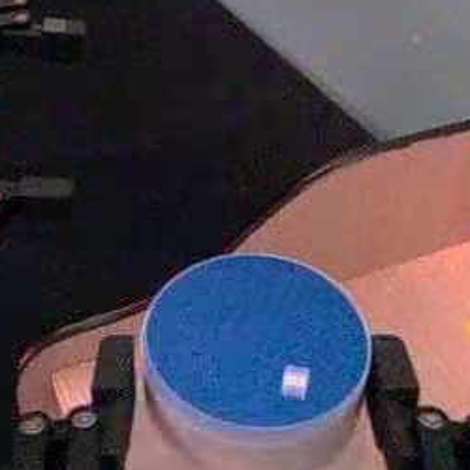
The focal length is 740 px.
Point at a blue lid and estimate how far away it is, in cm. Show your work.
Location: (252, 337)
Opposite edges: (143, 342), (369, 342)
Apparent span = 369 - 143 = 226 px
Physical span ≈ 4.5 cm
Distance = focal length × physical span / apparent span = 740 × 4.5 / 226 = 14.7 cm
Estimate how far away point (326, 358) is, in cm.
14.7
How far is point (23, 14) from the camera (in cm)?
30.8
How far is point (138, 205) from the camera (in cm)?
43.2
